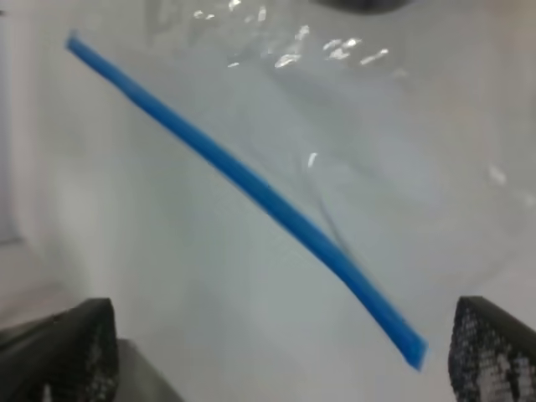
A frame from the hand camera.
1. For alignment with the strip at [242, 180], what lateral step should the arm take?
It comes to 1.4 centimeters left.
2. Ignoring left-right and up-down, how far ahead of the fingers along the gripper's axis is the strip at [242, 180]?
That'd be 23.1 centimeters.
